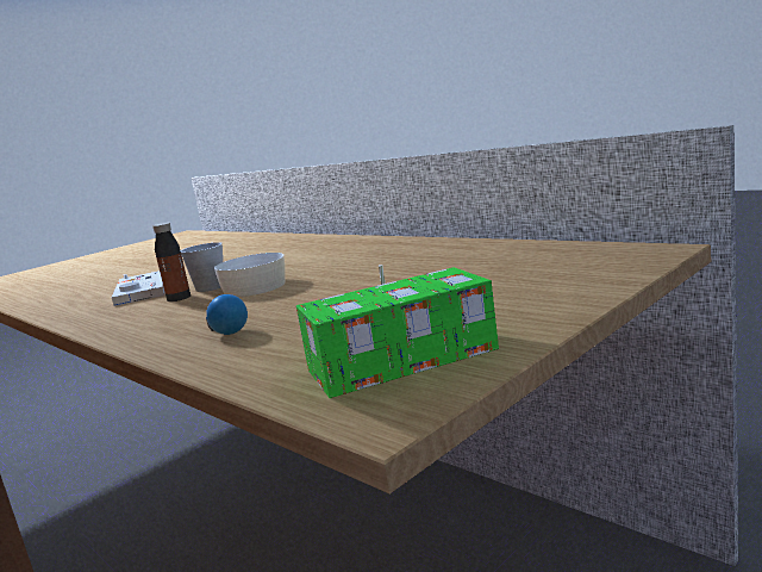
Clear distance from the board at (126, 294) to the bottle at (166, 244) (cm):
3.7 centimeters
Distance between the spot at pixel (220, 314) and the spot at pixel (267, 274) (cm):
24.4 centimeters
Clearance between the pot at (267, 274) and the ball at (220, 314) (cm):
17.5 centimeters
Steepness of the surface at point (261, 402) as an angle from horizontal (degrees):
0°
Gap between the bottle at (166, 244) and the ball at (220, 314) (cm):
26.6 centimeters
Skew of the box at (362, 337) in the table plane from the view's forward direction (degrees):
72°
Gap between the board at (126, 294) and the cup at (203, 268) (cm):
5.7 centimeters
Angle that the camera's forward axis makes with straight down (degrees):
76°
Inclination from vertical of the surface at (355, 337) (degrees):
0°
